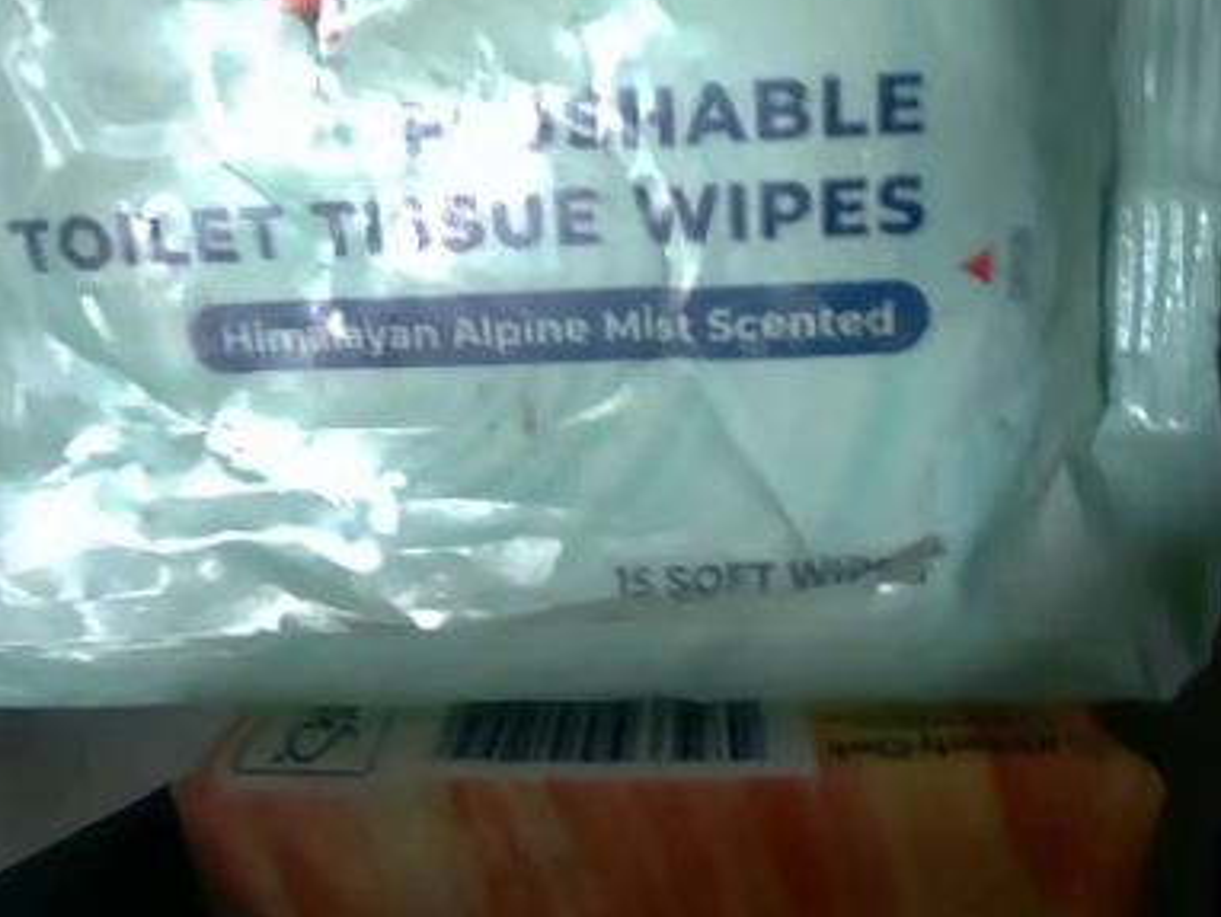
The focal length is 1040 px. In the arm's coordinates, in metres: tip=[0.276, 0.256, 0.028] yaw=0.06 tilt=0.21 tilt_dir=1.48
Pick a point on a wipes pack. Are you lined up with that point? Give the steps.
Wipes pack: at (493, 317)
Where the gripper would land: (710, 841)
Gap right in the picture ≈ -0.015 m
Gap up in the picture ≈ 0.049 m
Picture right, in the arm's axes = (cos(yaw), sin(yaw)) = (cos(0.06), sin(0.06)) = (0.998, 0.060)
Picture up, in the arm's axes = (-sin(yaw), cos(yaw)) = (-0.060, 0.998)
Move = gap right * picture right + gap up * picture up = -0.015 * (0.998, 0.060) + 0.049 * (-0.060, 0.998) = (-0.018, 0.048) m
Target = tip + move = (0.276, 0.256) + (-0.018, 0.048) = (0.258, 0.304) m
Length of the move = sqrt((-0.018)^2 + 0.048^2) = 0.051 m
Lined up (within 0.02 m)? 0.051 >= 0.02, so no
